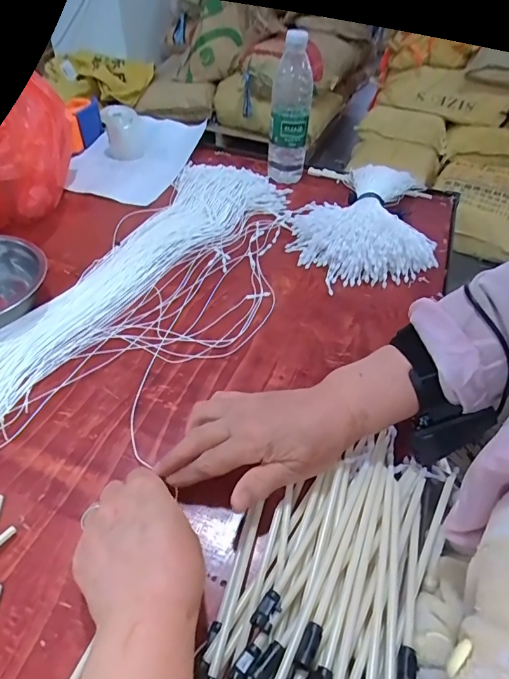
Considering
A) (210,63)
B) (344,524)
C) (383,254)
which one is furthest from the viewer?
(210,63)

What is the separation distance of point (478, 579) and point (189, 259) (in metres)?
0.483

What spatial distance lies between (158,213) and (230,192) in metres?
0.124

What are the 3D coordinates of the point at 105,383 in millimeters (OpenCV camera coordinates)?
(-153, 45, 440)

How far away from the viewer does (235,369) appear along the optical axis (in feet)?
1.497

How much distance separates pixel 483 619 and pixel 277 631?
5.01 inches

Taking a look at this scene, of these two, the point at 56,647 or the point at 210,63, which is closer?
the point at 56,647

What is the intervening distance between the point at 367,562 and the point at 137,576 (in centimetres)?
16.4

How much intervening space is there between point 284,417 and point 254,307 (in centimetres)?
21.3

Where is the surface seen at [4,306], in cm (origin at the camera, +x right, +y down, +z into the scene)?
(-30.1, -4.0, 52.0)

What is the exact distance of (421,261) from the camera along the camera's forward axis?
0.585 meters

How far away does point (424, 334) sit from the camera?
0.340 m

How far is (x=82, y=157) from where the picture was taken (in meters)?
0.826

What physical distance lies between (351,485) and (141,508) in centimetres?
17.0

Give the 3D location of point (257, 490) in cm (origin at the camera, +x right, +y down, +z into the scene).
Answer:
(0.2, 11.3, 32.4)

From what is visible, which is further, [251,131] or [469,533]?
[251,131]

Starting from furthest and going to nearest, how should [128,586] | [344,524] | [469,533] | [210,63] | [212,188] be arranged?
[210,63] → [212,188] → [344,524] → [469,533] → [128,586]

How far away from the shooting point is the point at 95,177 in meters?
0.797

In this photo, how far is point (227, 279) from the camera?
569 mm

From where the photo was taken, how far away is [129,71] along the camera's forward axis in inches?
97.11

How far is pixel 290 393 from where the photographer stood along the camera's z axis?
36.2 centimetres

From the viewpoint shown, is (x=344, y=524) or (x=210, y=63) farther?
(x=210, y=63)

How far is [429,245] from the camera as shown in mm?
617
